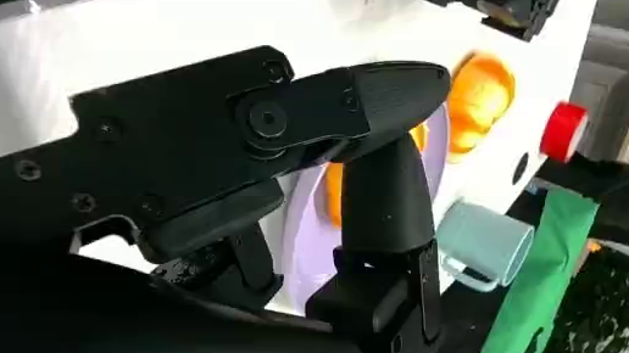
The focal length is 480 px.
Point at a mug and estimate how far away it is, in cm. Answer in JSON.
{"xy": [489, 241], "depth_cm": 54.8}
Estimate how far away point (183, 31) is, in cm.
19.5
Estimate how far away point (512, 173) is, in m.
0.745
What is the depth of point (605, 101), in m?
2.086
